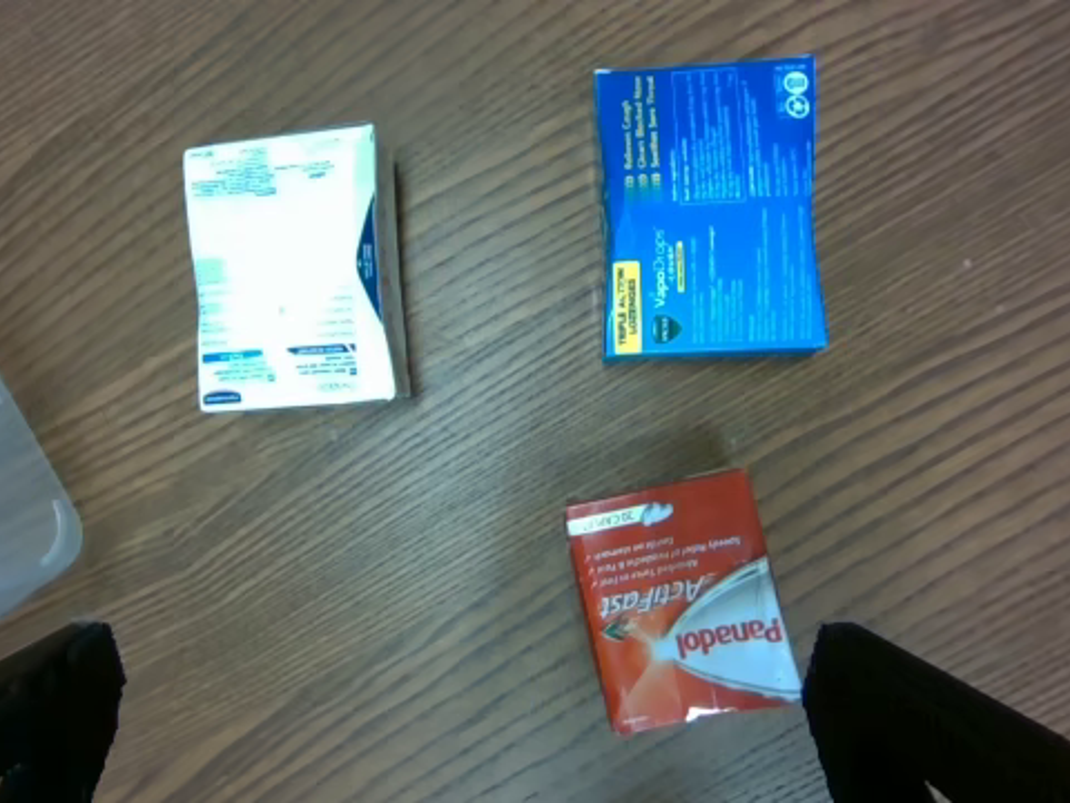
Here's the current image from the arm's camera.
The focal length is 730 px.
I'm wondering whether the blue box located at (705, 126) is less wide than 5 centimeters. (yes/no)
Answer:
No.
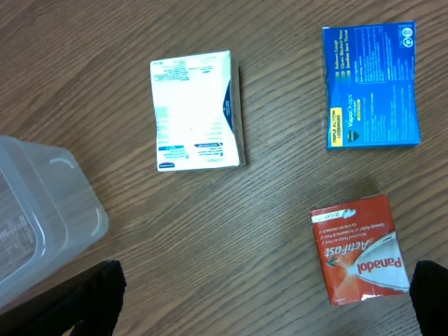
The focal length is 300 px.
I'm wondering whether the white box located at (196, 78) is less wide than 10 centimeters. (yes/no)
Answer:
Yes.
